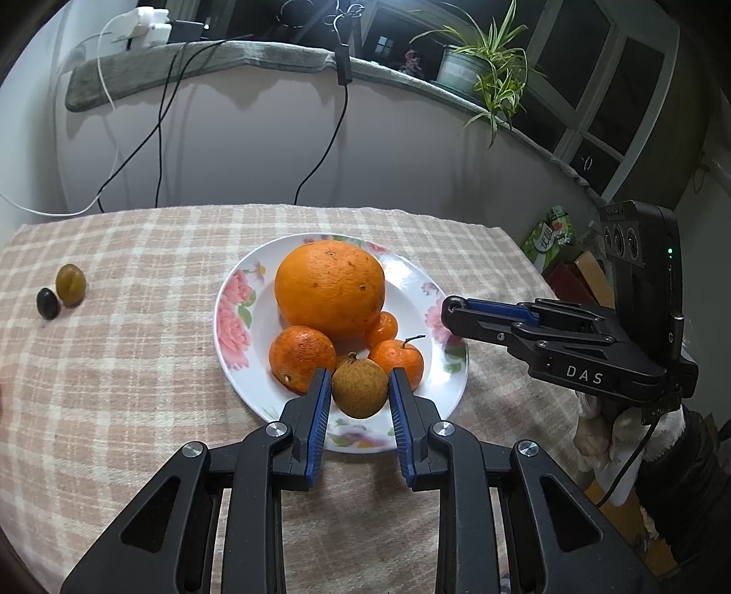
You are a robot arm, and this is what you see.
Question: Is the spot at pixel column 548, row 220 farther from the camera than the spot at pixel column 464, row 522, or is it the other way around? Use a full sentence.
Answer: Of the spot at pixel column 548, row 220 and the spot at pixel column 464, row 522, the more remote from the camera is the spot at pixel column 548, row 220.

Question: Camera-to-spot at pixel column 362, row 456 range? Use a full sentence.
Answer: The z-distance from the camera to the spot at pixel column 362, row 456 is 6.1 in.

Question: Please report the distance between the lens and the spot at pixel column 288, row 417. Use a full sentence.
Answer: The distance from the camera to the spot at pixel column 288, row 417 comes out to 3.5 in.

